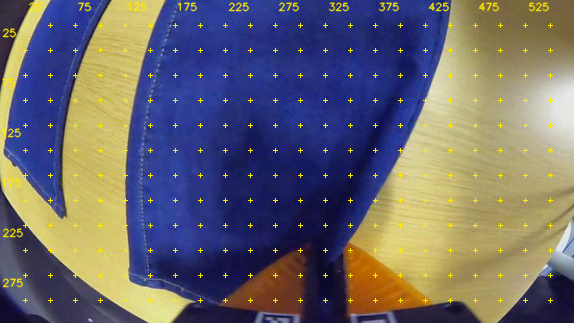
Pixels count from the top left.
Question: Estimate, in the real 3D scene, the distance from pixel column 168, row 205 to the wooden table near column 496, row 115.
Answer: That's roughly 0.197m.

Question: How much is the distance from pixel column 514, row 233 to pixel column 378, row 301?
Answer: ~0.120m

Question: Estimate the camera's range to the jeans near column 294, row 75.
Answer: The camera is 0.118m from the jeans near column 294, row 75.

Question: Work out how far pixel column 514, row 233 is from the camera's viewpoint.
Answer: The depth is 0.117m.

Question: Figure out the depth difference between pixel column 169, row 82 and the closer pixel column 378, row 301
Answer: About 0.050m further away.

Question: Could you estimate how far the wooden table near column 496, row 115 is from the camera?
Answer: Maybe 0.110m.

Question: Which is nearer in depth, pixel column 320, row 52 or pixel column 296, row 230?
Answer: It's pixel column 320, row 52.

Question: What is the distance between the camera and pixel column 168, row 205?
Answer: Approximately 0.141m.

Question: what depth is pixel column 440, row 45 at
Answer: Somewhere near 0.105m.

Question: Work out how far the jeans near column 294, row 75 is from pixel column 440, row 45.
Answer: Around 0.080m, point to point.

